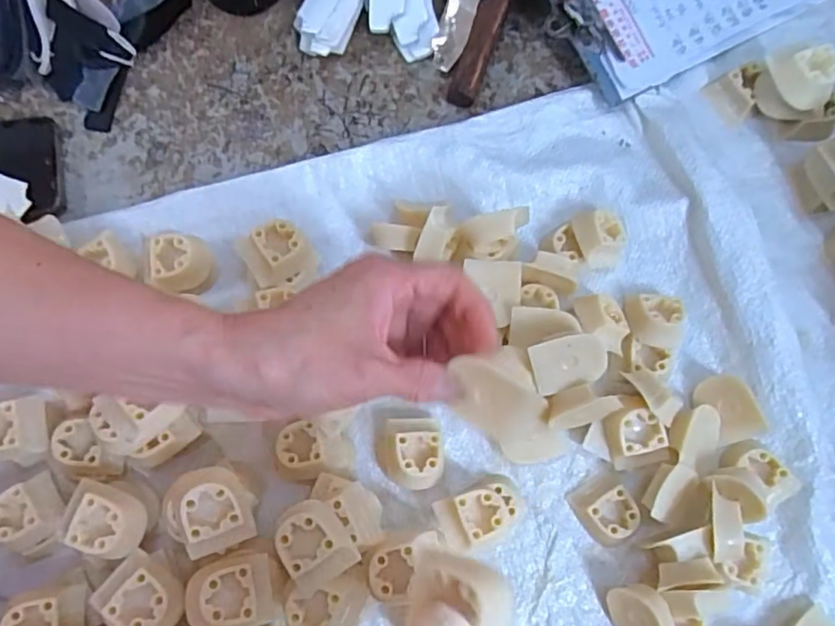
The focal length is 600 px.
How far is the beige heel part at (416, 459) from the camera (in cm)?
40.1
